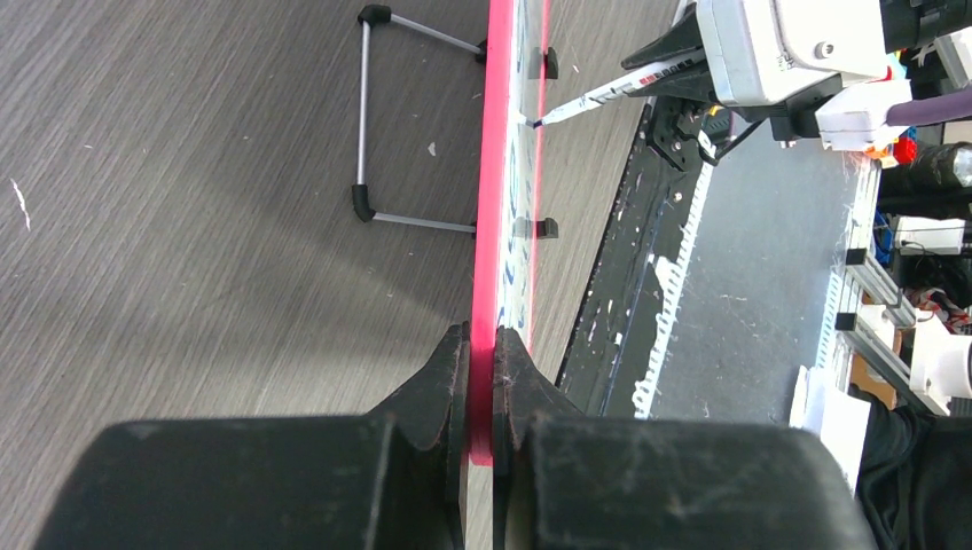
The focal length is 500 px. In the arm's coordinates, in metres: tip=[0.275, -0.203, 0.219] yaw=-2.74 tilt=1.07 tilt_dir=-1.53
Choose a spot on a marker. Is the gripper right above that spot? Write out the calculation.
Marker: pixel (639, 79)
Going straight down, the gripper lands at: (310, 328)
Offset right in the picture ≈ 0.141 m
Offset up in the picture ≈ 0.143 m
Picture right, in the arm's axes = (cos(yaw), sin(yaw)) = (cos(-2.74), sin(-2.74)) = (-0.920, -0.391)
Picture up, in the arm's axes = (-sin(yaw), cos(yaw)) = (0.391, -0.920)
Move = offset right × picture right + offset up × picture up = 0.141 × (-0.920, -0.391) + 0.143 × (0.391, -0.920) = (-0.074, -0.187) m
Target = tip + move = (0.275, -0.203) + (-0.074, -0.187) = (0.201, -0.390) m
Length of the move = √((-0.074)² + (-0.187)²) = 0.201 m
Lined up (within 0.02 m)? 0.201 ≥ 0.02, so no
